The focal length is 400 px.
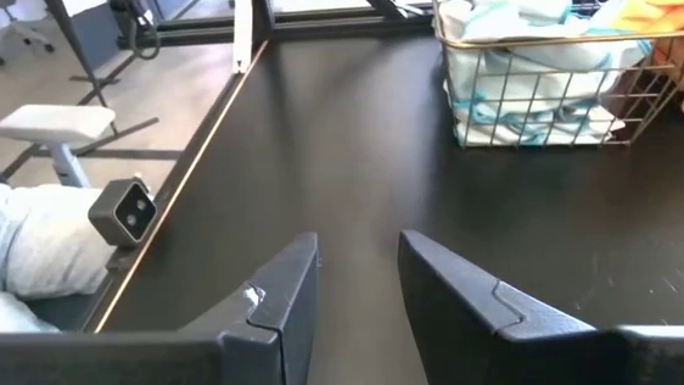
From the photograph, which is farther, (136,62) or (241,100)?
(136,62)

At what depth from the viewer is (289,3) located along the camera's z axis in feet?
2.36

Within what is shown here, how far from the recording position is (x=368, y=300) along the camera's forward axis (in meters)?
0.30

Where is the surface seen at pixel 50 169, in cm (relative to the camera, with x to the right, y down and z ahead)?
(-150.2, -11.5, 197.9)

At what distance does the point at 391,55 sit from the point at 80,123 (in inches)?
24.78

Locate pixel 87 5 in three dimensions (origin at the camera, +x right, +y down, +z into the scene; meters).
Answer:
(-1.603, -1.174, 2.406)

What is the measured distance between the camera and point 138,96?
7.908 feet

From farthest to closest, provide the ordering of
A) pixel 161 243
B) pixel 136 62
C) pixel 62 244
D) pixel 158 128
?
1. pixel 136 62
2. pixel 158 128
3. pixel 62 244
4. pixel 161 243

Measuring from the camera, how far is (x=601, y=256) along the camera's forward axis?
0.30 m

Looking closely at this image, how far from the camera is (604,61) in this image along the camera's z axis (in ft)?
1.07

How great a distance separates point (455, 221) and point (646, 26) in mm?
227

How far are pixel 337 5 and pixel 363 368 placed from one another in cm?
60.2

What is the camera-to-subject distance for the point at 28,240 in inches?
25.37

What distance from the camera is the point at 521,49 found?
0.31m

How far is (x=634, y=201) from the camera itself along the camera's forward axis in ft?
1.10

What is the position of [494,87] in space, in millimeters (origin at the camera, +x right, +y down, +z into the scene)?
(131, -91, 345)

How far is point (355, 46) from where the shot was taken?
1.992 feet

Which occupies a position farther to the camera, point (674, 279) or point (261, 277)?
point (674, 279)

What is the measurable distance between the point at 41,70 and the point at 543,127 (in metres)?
3.71

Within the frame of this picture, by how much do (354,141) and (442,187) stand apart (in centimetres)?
11.4

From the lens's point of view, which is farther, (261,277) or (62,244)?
(62,244)

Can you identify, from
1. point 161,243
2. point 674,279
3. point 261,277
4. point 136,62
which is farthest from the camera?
point 136,62

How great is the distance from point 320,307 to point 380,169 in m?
0.16
